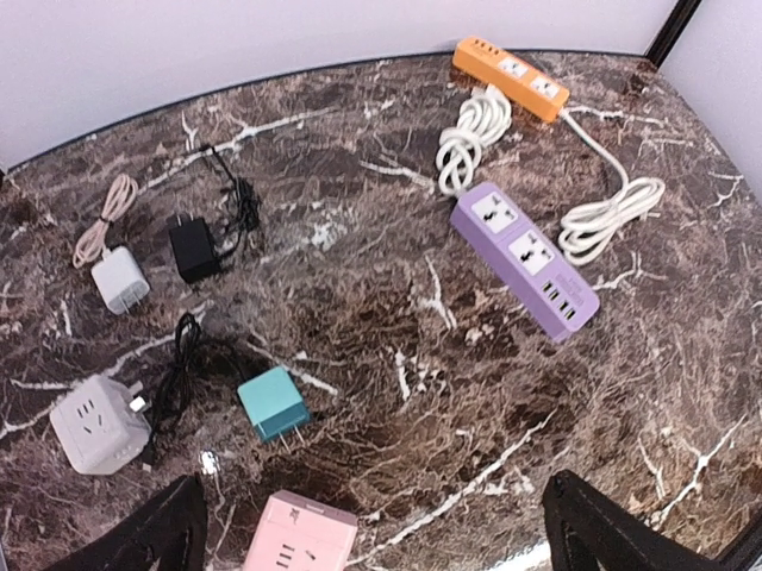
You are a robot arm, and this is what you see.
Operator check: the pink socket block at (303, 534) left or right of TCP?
Left
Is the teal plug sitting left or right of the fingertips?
Left
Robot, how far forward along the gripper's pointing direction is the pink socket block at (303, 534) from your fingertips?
7.3 centimeters
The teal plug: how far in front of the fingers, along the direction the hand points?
15.8 centimeters
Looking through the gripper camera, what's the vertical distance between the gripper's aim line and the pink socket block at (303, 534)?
Down by 13.9 centimeters
